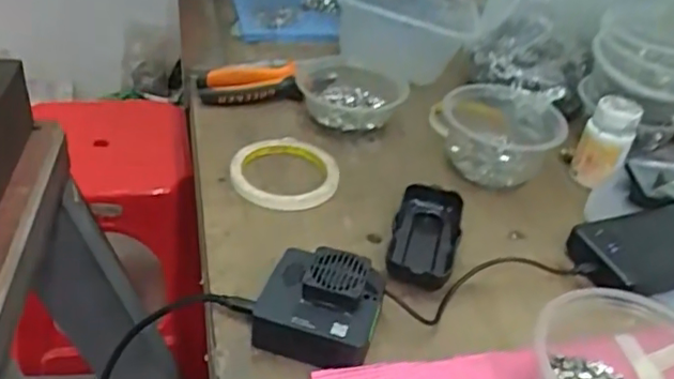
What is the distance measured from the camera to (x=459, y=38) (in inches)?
28.38

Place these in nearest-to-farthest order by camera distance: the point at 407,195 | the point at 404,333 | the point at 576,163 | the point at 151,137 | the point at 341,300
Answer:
the point at 341,300 → the point at 404,333 → the point at 407,195 → the point at 576,163 → the point at 151,137

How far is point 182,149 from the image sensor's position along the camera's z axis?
104.8 centimetres

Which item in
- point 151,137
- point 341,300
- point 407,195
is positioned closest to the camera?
point 341,300

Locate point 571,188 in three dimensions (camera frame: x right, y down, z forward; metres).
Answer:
(0.223, -0.001, 0.609)

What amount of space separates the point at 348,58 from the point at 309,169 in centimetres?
19.0

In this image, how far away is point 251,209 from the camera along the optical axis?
53.7cm

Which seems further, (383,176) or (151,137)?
(151,137)

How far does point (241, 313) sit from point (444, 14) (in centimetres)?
55.0

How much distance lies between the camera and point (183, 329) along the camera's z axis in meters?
1.062

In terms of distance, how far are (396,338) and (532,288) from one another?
11.9 cm

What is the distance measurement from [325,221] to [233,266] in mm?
89

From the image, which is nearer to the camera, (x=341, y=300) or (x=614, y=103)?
(x=341, y=300)

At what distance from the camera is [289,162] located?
61.1 cm

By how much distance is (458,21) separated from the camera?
85.9 cm

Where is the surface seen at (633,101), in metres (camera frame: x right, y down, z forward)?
(0.282, -0.084, 0.610)

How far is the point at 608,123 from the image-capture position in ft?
1.915

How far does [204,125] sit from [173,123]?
386 mm

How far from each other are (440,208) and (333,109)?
161 mm

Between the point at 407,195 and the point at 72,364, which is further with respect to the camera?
the point at 72,364

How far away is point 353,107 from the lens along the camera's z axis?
2.145 feet

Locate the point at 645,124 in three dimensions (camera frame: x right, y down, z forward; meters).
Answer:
(0.305, -0.064, 0.635)

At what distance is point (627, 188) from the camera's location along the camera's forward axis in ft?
2.003
